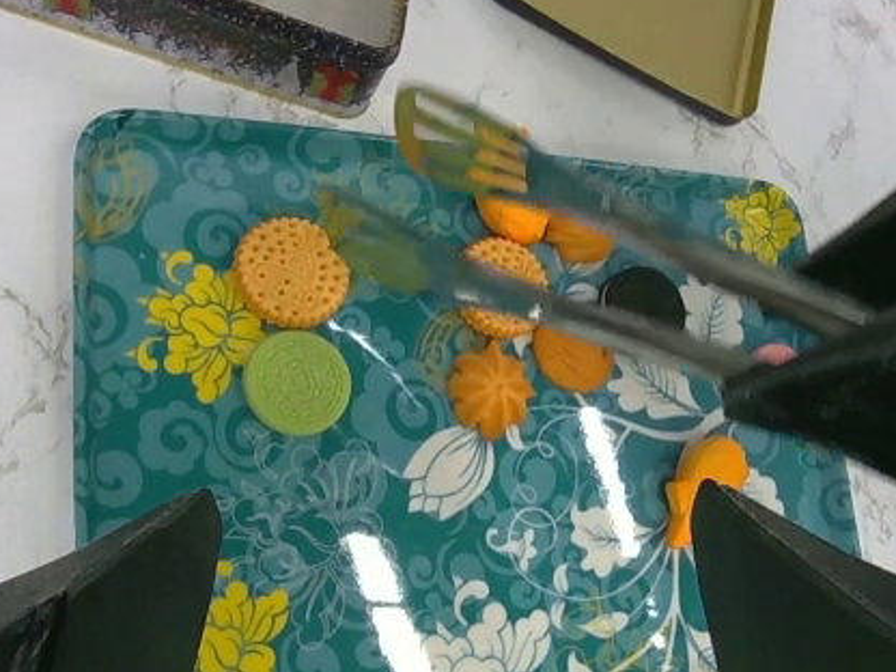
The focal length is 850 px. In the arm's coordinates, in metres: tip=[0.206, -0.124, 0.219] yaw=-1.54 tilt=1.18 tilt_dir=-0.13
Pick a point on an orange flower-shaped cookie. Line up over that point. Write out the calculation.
Orange flower-shaped cookie: pixel (487, 386)
Going straight down, the gripper lands at: (262, 574)
Gap right in the image ≈ 0.094 m
Gap up in the image ≈ 0.085 m
Image right, in the arm's axes = (cos(yaw), sin(yaw)) = (cos(-1.54), sin(-1.54)) = (0.031, -1.000)
Image up, in the arm's axes = (-sin(yaw), cos(yaw)) = (1.000, 0.031)
Move = gap right * image right + gap up * image up = 0.094 * (0.031, -1.000) + 0.085 * (1.000, 0.031) = (0.088, -0.091) m
Goal = tip + move = (0.206, -0.124) + (0.088, -0.091) = (0.294, -0.215) m
Length of the move = sqrt(0.088^2 + (-0.091)^2) = 0.127 m
Lined up to begin with (within 0.02 m)? 0.127 >= 0.02, so no
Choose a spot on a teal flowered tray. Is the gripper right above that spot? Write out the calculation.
Teal flowered tray: pixel (427, 586)
Going straight down, the gripper lands at: (262, 574)
Gap right in the image ≈ 0.070 m
Gap up in the image ≈ -0.003 m
Image right, in the arm's axes = (cos(yaw), sin(yaw)) = (cos(-1.54), sin(-1.54)) = (0.031, -1.000)
Image up, in the arm's axes = (-sin(yaw), cos(yaw)) = (1.000, 0.031)
Move = gap right * image right + gap up * image up = 0.070 * (0.031, -1.000) + (-0.003) * (1.000, 0.031) = (-0.001, -0.070) m
Goal = tip + move = (0.206, -0.124) + (-0.001, -0.070) = (0.205, -0.194) m
Length of the move = sqrt((-0.001)^2 + (-0.070)^2) = 0.070 m
Lined up (within 0.02 m)? 0.070 >= 0.02, so no
